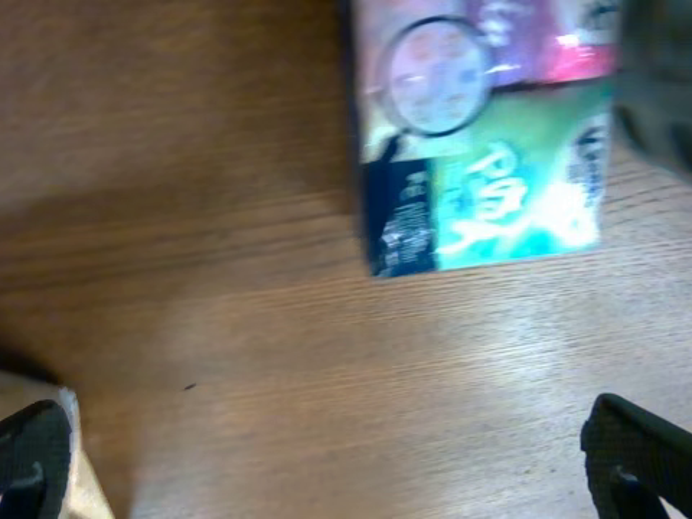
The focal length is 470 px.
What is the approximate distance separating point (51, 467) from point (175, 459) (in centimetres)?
14.9

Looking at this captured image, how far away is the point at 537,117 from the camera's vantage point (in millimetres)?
120

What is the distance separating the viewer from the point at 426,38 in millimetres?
109

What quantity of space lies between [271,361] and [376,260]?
0.094 meters

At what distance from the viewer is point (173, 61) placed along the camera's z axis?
0.509 feet

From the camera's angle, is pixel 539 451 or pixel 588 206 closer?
pixel 588 206

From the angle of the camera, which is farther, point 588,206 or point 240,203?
point 240,203

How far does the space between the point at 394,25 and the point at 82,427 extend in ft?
0.680

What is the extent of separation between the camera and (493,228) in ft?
0.437

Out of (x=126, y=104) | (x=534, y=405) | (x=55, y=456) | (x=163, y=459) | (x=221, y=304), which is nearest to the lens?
(x=55, y=456)

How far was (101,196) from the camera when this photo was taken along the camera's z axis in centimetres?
16.9

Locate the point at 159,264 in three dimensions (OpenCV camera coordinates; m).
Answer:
(-0.073, 0.002, 0.182)

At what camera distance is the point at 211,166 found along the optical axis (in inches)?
6.72

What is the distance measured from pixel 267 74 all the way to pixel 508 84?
0.275 ft

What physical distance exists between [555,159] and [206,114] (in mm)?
114

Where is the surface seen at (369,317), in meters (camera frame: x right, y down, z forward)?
(0.011, 0.026, 0.208)

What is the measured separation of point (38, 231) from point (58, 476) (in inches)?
4.35

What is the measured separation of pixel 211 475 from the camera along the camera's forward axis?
230 millimetres

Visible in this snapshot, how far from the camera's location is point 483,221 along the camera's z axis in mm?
131

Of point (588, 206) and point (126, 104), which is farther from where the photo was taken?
point (126, 104)

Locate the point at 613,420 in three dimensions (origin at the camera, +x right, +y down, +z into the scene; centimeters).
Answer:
(4.9, 2.9, 8.4)

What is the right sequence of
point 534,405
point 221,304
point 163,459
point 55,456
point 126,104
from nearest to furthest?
point 55,456
point 126,104
point 221,304
point 163,459
point 534,405

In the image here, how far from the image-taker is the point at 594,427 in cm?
9.1
